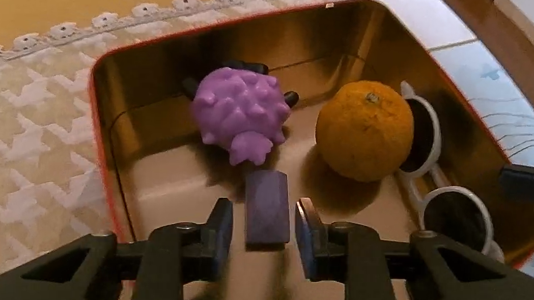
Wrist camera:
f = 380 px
Q: open gripper how much for the purple toy at 241,109? A rough figure will do.
A: Around 0.05 meters, I'd say.
